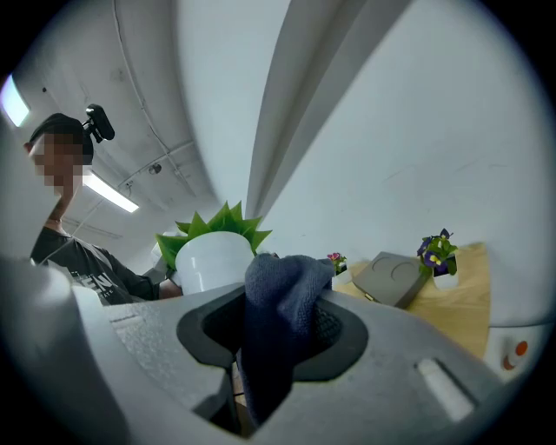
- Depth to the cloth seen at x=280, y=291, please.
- 8.5 cm
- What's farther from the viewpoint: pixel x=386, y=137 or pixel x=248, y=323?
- Pixel x=386, y=137
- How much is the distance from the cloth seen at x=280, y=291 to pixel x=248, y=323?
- 3.6 cm
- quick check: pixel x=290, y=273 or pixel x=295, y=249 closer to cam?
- Pixel x=290, y=273
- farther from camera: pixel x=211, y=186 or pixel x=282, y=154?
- Pixel x=211, y=186
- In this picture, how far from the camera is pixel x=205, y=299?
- 6.9 cm
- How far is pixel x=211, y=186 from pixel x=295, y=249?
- 207.7 cm
